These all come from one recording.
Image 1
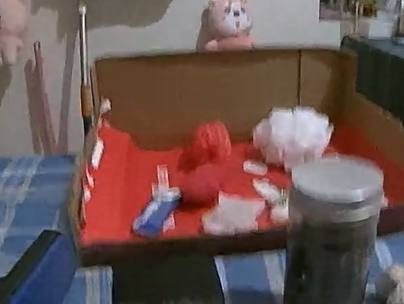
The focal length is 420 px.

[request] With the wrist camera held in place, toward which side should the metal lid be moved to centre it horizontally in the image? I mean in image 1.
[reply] left
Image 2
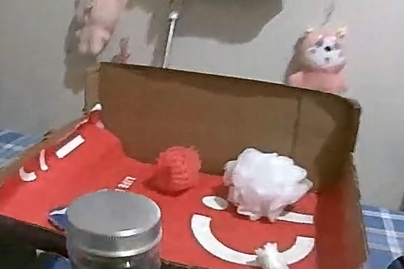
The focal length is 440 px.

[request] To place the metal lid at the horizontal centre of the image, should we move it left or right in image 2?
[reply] right
